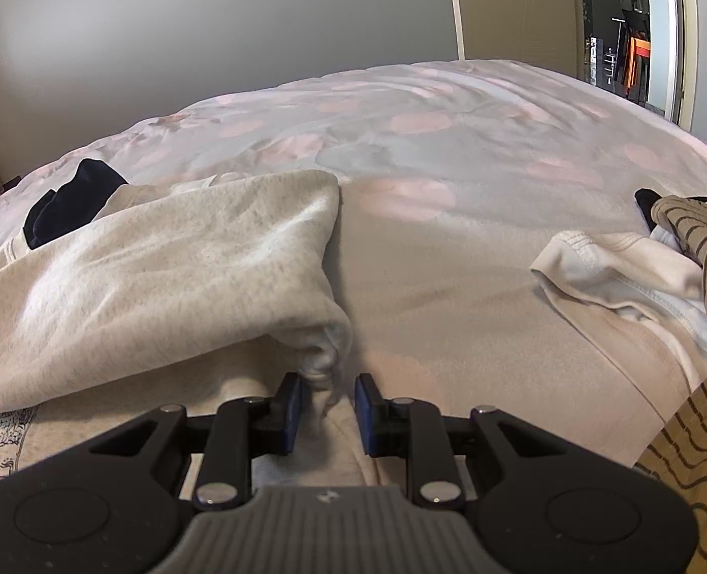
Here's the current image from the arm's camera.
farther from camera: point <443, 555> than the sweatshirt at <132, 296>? no
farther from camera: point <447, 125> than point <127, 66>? no
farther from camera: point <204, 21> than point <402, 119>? yes
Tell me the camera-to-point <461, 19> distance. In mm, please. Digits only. 1262
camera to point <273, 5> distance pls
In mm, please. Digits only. 1254
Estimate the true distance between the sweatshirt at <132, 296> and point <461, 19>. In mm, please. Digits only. 1670
